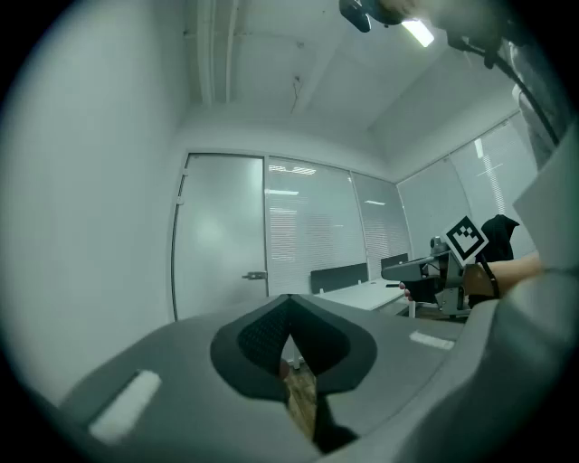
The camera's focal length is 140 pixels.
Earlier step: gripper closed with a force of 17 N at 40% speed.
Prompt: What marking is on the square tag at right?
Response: It has a blocky black-and-white pattern, like a fiducial marker.

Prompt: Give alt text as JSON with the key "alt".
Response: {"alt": "Fisheye view over a dark gripper in a pale room with a frosted door, glass panels and a white table"}

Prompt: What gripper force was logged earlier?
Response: 17 N

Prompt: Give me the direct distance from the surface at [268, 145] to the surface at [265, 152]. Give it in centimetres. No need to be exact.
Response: The distance is about 14 cm.

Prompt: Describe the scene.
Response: A wide-angle view shows a pale office-like room with a closed frosted door and glass panels with blinds behind them. A dark gripper is in the foreground, and a white table with dark chairs stands further back. On the right, a person's arm is near a device carrying a square black-and-white marker.

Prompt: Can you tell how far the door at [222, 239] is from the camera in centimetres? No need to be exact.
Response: It's about 116 cm away.

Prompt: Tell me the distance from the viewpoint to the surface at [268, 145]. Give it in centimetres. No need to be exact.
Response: About 152 cm from the camera.

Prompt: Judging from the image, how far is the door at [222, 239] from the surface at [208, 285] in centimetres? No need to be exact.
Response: approx 43 cm

